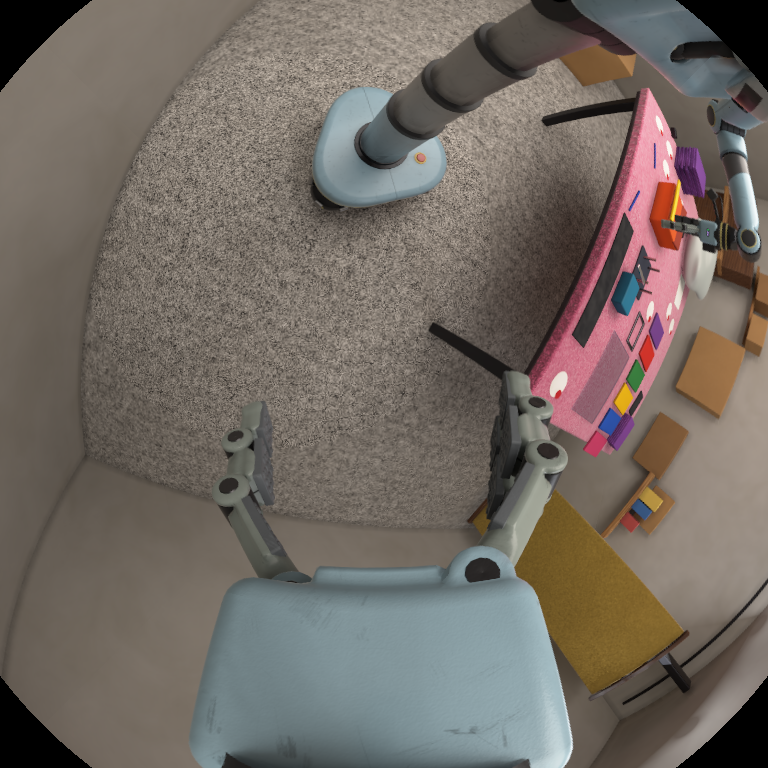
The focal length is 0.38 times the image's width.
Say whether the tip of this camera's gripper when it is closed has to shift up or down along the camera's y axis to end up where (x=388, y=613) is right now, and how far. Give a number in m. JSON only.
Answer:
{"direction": "down", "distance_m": 0.026}

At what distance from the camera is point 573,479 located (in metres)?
2.03

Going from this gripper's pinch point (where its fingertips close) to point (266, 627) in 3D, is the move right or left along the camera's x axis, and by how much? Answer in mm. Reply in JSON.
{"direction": "left", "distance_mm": 20}

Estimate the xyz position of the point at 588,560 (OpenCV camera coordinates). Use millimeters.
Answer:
(1303, 1125, 1287)

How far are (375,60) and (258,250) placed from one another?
1.08 metres

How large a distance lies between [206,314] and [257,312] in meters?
0.23

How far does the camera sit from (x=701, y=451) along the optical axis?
1127 millimetres

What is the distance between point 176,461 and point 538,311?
233.3 cm

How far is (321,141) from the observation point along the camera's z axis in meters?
0.71

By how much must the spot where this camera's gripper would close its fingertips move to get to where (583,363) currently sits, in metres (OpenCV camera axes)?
(0.675, -0.084, 0.677)

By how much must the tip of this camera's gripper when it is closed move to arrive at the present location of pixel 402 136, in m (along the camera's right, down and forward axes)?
(0.048, -0.649, 0.409)

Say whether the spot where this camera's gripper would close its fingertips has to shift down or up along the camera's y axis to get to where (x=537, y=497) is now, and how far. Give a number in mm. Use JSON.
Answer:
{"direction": "down", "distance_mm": 17}

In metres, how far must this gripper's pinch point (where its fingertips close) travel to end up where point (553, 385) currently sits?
0.85

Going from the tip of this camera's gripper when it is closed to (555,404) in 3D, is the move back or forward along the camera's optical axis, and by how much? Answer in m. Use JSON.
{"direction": "forward", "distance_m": 0.711}

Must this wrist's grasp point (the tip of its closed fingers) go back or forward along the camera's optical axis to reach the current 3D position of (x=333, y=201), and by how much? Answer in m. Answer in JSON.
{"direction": "forward", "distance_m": 0.716}

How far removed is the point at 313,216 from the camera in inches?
40.78

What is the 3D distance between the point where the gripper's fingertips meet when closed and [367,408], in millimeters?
1395

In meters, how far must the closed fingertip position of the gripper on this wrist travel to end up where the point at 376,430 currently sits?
1.49

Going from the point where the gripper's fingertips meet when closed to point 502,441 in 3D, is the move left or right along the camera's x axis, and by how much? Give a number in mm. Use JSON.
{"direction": "right", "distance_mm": 47}

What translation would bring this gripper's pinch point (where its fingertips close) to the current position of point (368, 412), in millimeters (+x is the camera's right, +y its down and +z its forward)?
(-82, 137, 1400)
